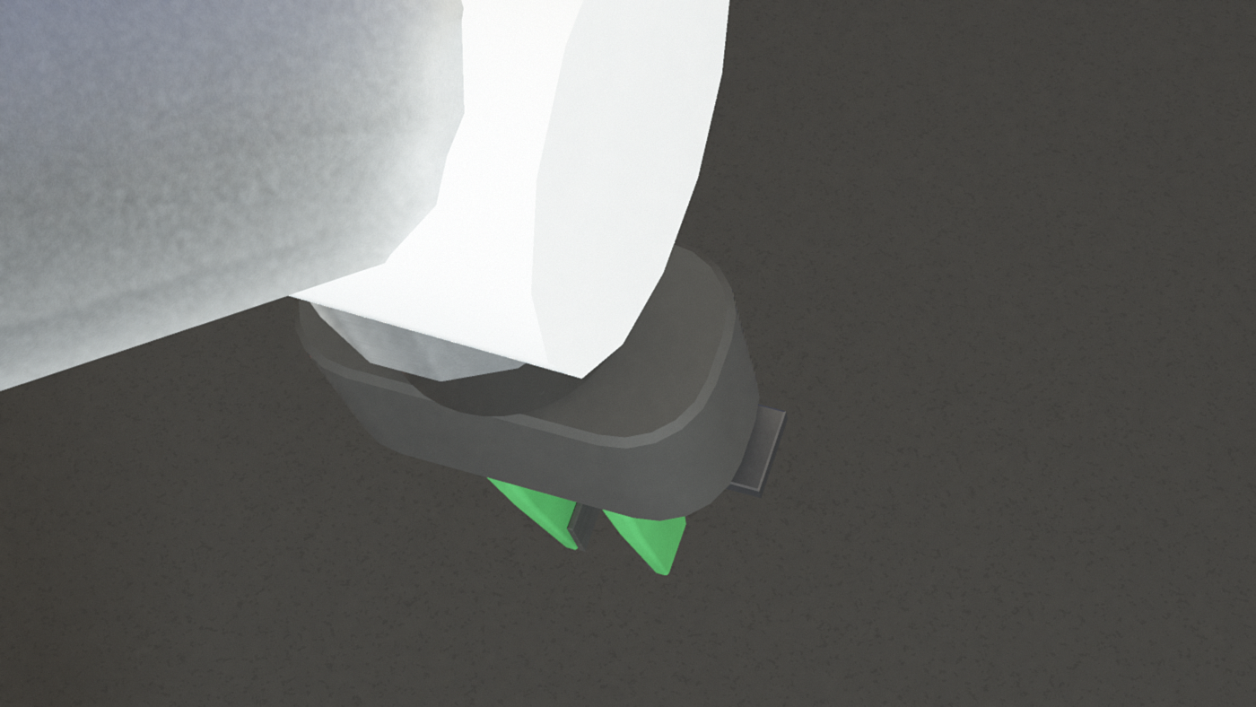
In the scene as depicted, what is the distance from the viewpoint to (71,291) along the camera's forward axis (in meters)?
0.243

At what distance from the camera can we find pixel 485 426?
498 millimetres

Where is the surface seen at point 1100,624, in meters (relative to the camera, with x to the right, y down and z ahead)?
(0.195, 0.112, 0.834)

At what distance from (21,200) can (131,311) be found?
44 mm

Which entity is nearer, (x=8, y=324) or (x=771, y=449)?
(x=8, y=324)

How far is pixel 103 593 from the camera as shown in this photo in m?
0.853

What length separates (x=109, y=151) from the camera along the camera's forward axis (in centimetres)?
23.9

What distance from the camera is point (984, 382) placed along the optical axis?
0.933 meters

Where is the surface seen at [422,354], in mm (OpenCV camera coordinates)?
(-44, 0, 432)

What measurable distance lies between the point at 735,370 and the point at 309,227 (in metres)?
0.212

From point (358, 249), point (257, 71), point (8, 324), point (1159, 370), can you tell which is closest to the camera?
point (8, 324)

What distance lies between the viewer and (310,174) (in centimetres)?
29.3

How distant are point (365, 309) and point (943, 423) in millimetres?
572

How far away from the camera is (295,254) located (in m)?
0.304

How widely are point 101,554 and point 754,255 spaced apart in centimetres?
34.4

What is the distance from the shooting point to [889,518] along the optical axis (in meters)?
0.876

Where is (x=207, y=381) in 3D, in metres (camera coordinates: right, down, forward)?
(-0.195, 0.013, 0.940)

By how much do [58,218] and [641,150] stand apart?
172mm

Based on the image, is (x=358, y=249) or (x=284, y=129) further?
(x=358, y=249)

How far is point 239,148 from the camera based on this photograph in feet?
0.879

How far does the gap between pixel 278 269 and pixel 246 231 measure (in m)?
0.024

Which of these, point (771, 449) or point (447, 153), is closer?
point (447, 153)

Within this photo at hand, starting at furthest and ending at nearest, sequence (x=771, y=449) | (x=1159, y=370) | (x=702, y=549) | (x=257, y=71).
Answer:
(x=1159, y=370) > (x=702, y=549) > (x=771, y=449) > (x=257, y=71)
